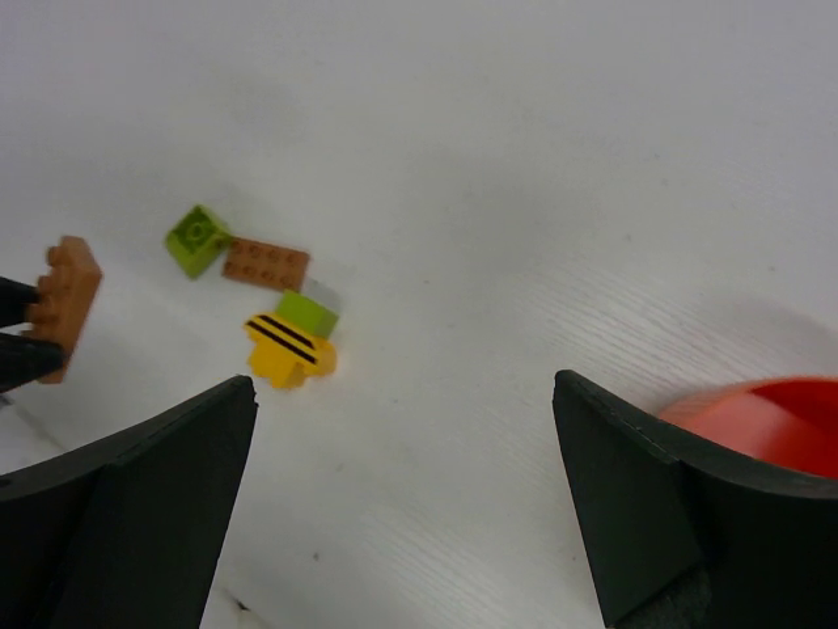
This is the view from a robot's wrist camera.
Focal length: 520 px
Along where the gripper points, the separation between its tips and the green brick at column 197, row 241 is 0.209 m.
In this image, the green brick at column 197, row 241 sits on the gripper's left.
